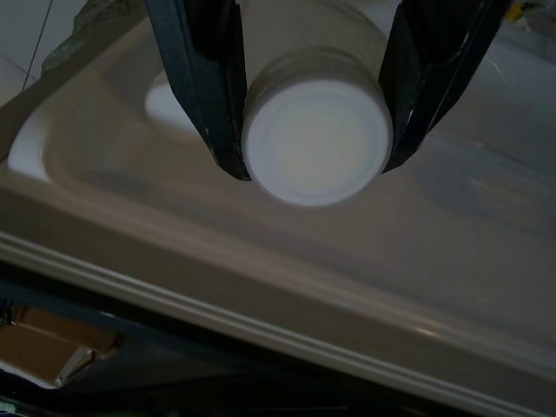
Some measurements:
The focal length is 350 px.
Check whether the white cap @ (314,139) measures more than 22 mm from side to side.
yep
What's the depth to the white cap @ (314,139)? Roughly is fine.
Depth: 79 mm.
